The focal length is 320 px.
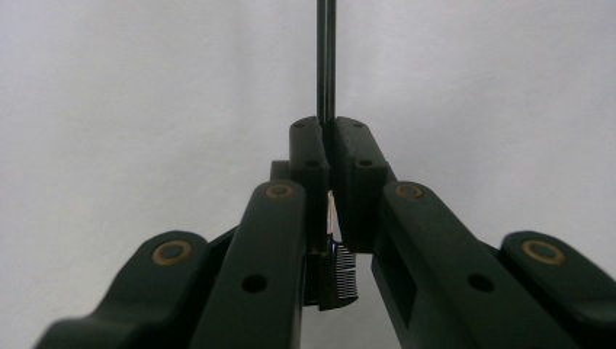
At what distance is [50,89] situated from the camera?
13.8 centimetres

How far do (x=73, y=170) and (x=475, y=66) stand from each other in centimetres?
18.7

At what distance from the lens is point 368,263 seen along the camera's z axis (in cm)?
14.8

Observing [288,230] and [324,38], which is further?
[324,38]

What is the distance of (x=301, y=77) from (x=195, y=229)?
0.275 ft

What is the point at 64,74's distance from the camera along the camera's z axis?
13.7 centimetres

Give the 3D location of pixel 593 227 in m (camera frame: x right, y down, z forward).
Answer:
(0.135, 0.025, 0.149)

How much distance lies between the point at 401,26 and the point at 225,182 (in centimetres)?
10.4

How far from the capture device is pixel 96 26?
13.5cm

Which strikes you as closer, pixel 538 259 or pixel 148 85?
pixel 538 259

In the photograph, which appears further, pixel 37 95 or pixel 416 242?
pixel 37 95

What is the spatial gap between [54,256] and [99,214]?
30 mm

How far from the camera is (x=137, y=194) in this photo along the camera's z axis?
0.470 ft

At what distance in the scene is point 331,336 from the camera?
15.1cm

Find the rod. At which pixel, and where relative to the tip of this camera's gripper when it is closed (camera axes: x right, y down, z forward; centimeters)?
(326, 58), offset (0.1, -3.4, -0.4)

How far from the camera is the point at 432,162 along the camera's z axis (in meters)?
0.144

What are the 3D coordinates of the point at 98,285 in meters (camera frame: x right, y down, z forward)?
(-0.099, 0.052, 0.147)

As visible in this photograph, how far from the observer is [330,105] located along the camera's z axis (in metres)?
0.109
